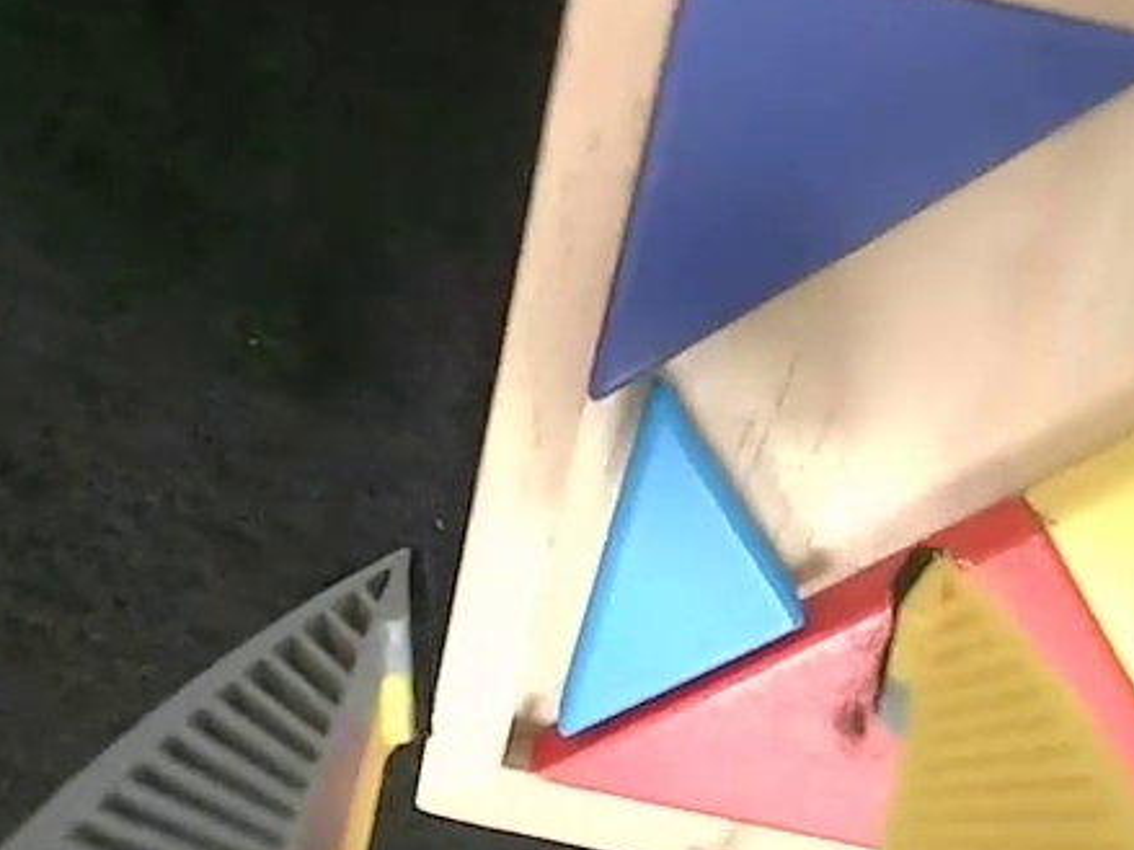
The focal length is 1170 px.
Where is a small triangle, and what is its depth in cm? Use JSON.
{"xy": [680, 580], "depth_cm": 13.8}
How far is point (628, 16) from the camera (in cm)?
11.4
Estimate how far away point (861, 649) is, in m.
0.14
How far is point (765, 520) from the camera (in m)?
0.14
